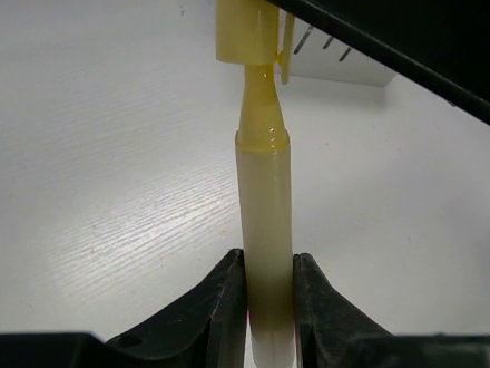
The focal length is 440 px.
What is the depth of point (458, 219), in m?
0.549
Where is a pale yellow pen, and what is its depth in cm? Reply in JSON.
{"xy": [246, 21], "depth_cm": 9.8}
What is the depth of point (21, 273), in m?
0.325
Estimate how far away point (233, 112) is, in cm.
47.2
